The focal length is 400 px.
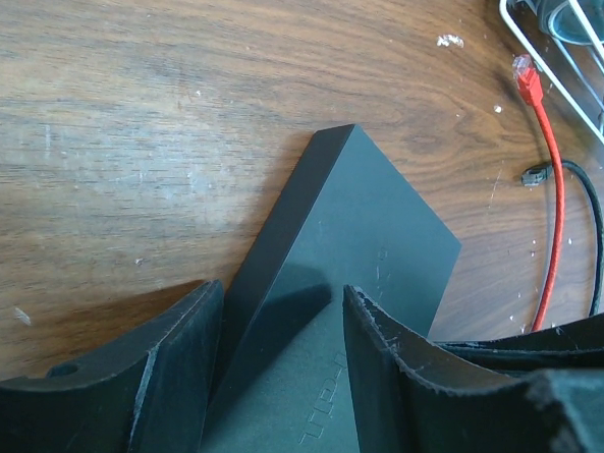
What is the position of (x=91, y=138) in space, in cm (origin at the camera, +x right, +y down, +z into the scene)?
(-6.6, -2.7, 12.4)

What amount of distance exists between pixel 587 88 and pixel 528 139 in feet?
0.275

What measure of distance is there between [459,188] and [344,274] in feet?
0.438

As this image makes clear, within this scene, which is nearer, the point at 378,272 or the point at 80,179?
the point at 80,179

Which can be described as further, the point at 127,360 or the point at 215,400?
the point at 215,400

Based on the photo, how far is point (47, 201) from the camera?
11.8 centimetres

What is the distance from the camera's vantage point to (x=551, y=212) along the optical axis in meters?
0.347

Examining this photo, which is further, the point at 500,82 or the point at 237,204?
the point at 500,82

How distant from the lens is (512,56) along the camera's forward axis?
11.30 inches

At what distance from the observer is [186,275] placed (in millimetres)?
145

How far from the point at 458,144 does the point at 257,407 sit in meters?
0.198

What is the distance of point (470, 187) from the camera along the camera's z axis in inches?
10.26

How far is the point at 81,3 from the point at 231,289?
106mm

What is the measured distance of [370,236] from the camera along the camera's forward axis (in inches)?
6.60

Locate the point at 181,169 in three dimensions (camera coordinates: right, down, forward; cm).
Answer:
(-4.3, -2.0, 14.2)

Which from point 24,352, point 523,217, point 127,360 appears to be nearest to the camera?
point 127,360

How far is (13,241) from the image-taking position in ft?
0.371

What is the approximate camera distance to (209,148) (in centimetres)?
14.8

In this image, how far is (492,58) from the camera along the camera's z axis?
0.270 meters

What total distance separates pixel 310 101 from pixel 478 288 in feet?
0.602

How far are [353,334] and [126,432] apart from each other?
0.068m

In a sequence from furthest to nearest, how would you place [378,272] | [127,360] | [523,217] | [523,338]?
[523,217] → [523,338] → [378,272] → [127,360]

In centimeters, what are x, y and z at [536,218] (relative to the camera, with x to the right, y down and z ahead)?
(19.6, -0.7, 32.8)
